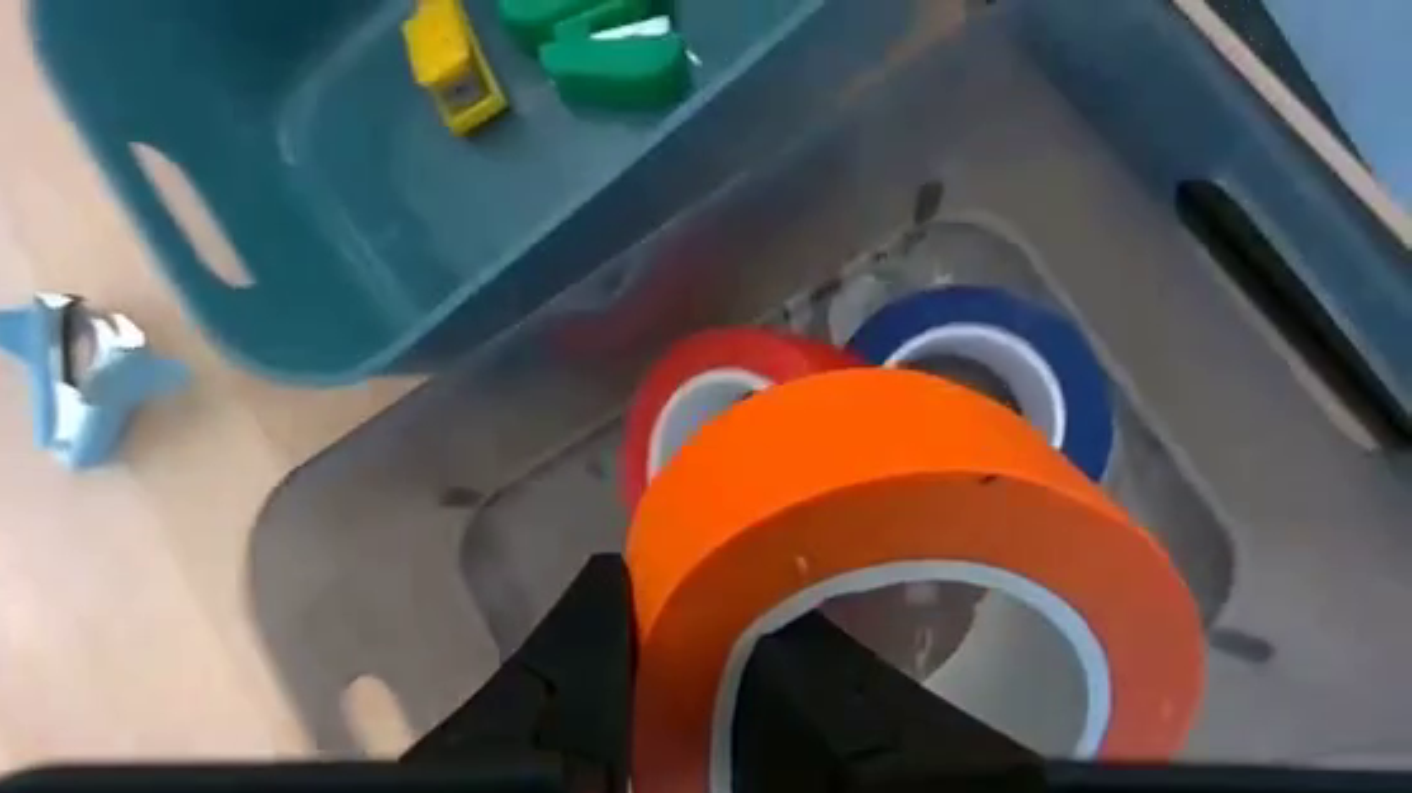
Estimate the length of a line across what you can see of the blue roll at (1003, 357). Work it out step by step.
Physical size ≈ 5.2 cm
Endpoints: (896, 302), (1114, 416)
Size in pixels = √((1114 − 896)² + (416 − 302)²) = 246 px
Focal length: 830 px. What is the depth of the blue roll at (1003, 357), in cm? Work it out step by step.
Depth = focal length × physical size / size in pixels = 830 × 5.2 / 246 = 17.5 cm
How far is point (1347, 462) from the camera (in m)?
0.19
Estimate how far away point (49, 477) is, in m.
0.28
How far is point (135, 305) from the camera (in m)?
0.28
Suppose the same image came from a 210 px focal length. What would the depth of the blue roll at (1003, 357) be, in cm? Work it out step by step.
Depth = focal length × physical size / size in pixels = 210 × 5.2 / 246 = 4.4 cm
